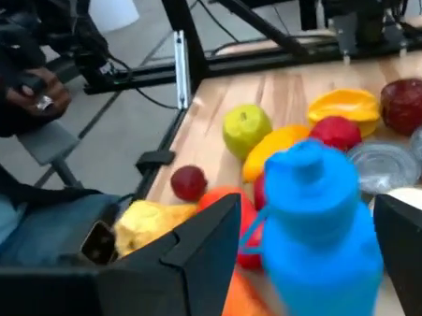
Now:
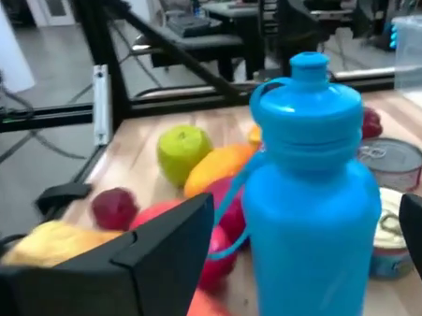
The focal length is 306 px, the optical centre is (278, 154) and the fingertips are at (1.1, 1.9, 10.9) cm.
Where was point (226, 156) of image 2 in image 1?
[282, 141]
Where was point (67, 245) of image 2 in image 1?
[151, 223]
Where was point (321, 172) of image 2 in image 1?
[324, 243]
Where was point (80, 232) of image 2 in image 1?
[160, 211]
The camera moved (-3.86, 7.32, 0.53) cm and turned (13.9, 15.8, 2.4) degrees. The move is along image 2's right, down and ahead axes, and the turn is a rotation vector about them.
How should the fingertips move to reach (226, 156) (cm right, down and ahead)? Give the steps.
Same point in image 1: (282, 141)
Lens distortion: small
Corrected for the turn = (282, 141) rotated by (-13.9, -15.8, -2.4) degrees = (196, 219)
Parallax in y = 219 - 156 = 63 px
Pixels from centre = 219 - 154 = 65 px
Depth = (focal length * move down - pixels from centre * move ahead) / parallax = (306 * 7.32 - 65 * 0.53) / 63 = (2239.92 - 34.45) / 63 = 2205.47 / 63 = 35.0 cm
Right of the camera = (x - centre x) * depth / focal length = (226 - 278) * 35.0 / 306 = -5.9 cm
Down from the camera = (y - centre y) * depth / focal length = (156 - 154) * 35.0 / 306 = 0.2 cm
Offset = (right, down, depth) - fingertips = (-5.9, 0.2, 35.0) - (1.1, 1.9, 10.9) = (-7.0, -1.7, 24.1) cm
Between the fingers? no
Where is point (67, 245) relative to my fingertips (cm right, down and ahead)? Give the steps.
Same point in image 1: (151, 223)
Lens distortion: small
Corrected for the turn = (151, 223) rotated by (-13.9, -15.8, -2.4) degrees = (20, 339)
Parallax in y = 339 - 245 = 94 px
Pixels from centre = 339 - 154 = 185 px
Depth = (focal length * move down - pixels from centre * move ahead) / parallax = (306 * 7.32 - 185 * 0.53) / 94 = (2239.92 - 98.05) / 94 = 2141.87 / 94 = 22.8 cm
Right of the camera ≈ -15.9 cm
Down from the camera ≈ 6.9 cm
Offset = (right, down, depth) - fingertips = (-15.9, 6.9, 22.8) - (1.1, 1.9, 10.9) = (-17.0, 5.0, 11.9) cm
Between the fingers? no
